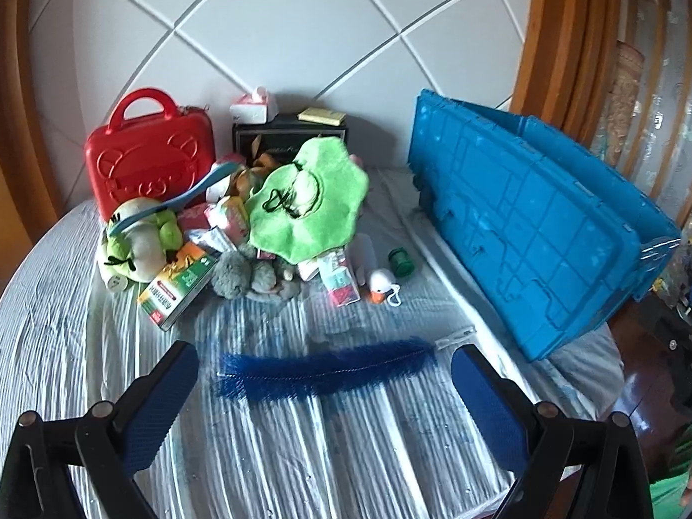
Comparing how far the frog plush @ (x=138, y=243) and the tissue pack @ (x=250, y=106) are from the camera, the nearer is the frog plush.
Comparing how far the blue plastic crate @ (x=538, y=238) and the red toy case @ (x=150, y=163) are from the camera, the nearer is the blue plastic crate.
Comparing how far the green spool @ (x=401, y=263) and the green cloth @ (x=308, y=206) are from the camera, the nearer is the green cloth.
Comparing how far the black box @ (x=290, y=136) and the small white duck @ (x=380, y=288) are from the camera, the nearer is the small white duck.
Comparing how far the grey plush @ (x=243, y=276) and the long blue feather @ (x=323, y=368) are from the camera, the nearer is the long blue feather.
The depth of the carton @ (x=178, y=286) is 45.1 centimeters.
